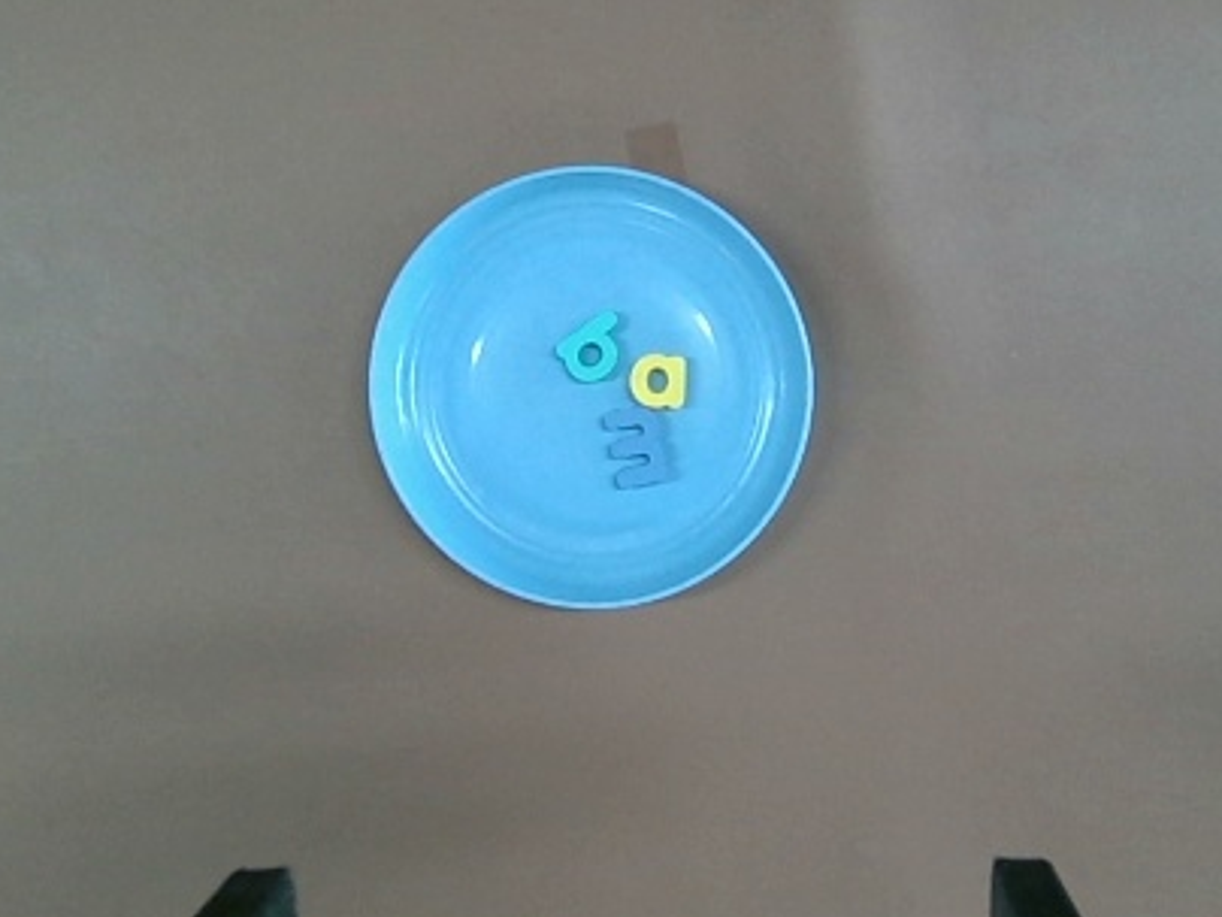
Q: i wonder if the blue plate is wider than 10 centimetres
A: yes
